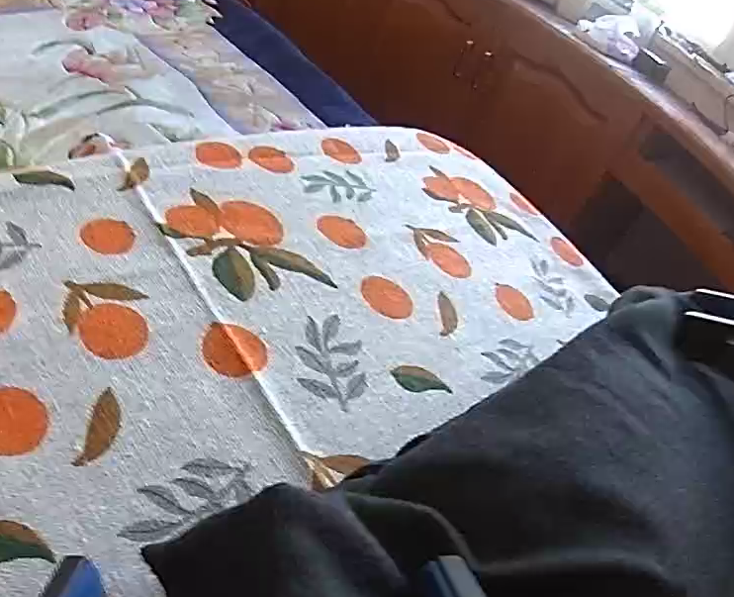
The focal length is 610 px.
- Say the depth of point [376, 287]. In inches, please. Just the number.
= 8.9
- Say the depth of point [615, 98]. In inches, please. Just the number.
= 44.4
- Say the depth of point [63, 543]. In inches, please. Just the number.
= 4.6
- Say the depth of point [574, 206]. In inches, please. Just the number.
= 49.6
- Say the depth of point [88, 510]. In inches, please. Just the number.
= 5.0
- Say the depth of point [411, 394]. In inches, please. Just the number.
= 7.7
